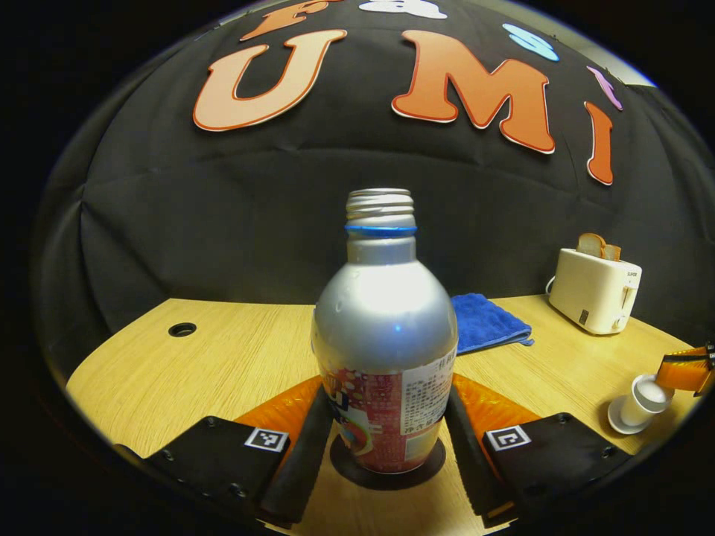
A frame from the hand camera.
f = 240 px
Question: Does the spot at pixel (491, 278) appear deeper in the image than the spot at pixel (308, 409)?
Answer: Yes.

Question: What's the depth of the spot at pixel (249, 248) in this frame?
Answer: About 0.320 metres.

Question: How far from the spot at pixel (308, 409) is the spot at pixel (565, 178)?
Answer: About 0.545 metres.

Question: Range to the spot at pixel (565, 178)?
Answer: About 0.297 metres.

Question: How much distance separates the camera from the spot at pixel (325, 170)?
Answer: About 0.281 metres.

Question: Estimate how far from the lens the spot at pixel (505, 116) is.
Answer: About 0.241 metres.

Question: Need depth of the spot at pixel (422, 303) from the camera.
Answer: About 0.082 metres.

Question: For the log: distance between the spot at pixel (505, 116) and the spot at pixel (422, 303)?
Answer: About 0.379 metres.

